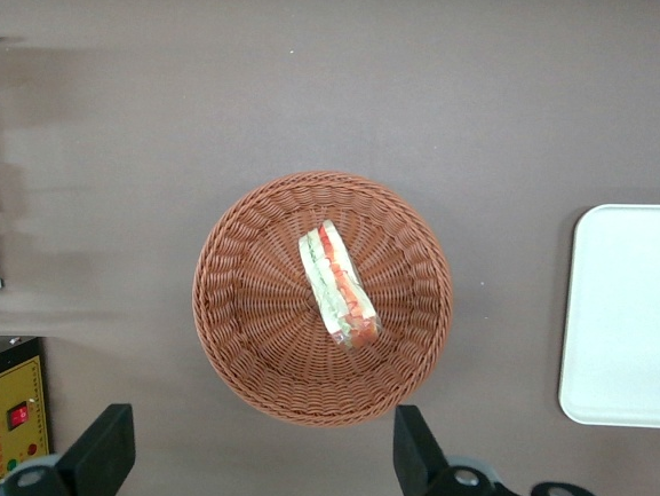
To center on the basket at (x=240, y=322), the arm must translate left.
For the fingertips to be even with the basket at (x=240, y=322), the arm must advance 0.385 metres.
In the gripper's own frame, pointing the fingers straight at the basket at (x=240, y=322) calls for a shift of 0.060 metres to the left and 0.078 metres down.
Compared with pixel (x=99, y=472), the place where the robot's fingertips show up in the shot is higher.
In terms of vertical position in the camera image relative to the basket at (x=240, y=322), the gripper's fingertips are further down.
